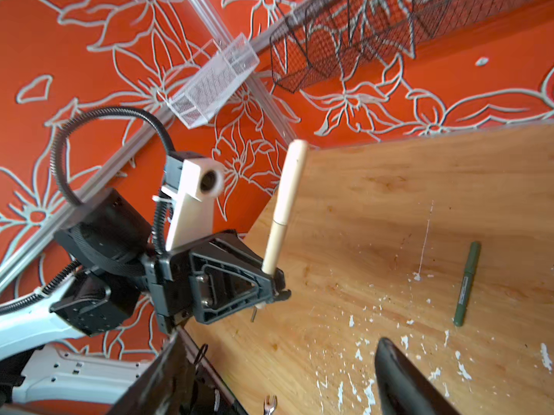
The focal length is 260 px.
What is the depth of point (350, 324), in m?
0.478
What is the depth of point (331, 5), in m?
0.572
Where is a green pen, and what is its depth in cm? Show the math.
Location: (474, 254)
Edge pixels: (456, 326), (477, 241)
Apparent size = √((477 − 456)² + (326 − 241)²) = 88 px
Physical size ≈ 13.9 cm
Depth = focal length × physical size ÷ apparent size = 260 × 13.9 ÷ 88 = 41.1 cm
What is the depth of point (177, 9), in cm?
75.7
